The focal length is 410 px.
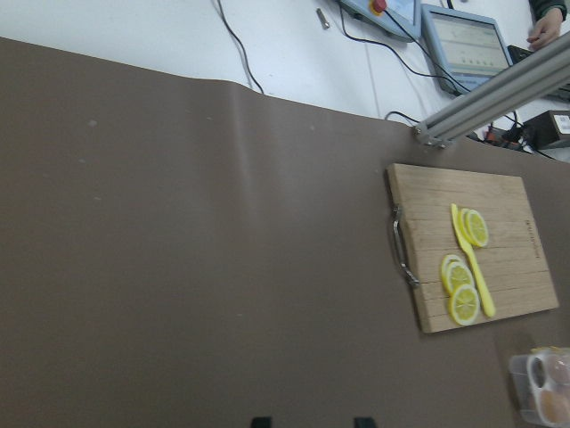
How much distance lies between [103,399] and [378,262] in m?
0.357

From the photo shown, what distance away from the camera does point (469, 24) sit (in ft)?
3.368

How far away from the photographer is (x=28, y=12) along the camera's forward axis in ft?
1.706

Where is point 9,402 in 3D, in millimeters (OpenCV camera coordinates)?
(-216, 145, 321)

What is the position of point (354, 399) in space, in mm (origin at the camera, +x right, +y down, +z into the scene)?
(80, 212, 479)

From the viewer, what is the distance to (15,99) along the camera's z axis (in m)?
0.386

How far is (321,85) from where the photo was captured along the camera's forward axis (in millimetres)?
742

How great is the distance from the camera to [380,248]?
1.853 feet

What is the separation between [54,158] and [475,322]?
57.1cm

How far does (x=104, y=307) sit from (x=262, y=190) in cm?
21.4

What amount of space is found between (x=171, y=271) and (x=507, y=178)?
0.620 meters

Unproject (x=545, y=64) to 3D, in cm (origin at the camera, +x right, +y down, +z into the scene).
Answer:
(32.4, -18.9, 51.3)

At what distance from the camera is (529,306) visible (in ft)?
2.197

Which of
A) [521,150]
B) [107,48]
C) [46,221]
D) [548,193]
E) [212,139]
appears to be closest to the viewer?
[46,221]

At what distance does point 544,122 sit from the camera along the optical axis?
1033 mm

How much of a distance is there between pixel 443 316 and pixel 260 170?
0.318 meters

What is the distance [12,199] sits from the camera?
0.362 metres

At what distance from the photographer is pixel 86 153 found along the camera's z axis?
1.328 ft

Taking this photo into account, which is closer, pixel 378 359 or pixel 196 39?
pixel 378 359

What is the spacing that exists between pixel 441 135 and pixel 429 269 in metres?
0.215

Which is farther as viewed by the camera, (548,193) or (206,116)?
(548,193)

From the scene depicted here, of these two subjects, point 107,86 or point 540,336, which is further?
point 540,336

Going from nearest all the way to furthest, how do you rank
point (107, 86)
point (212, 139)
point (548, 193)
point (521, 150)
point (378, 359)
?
point (107, 86) < point (212, 139) < point (378, 359) < point (548, 193) < point (521, 150)
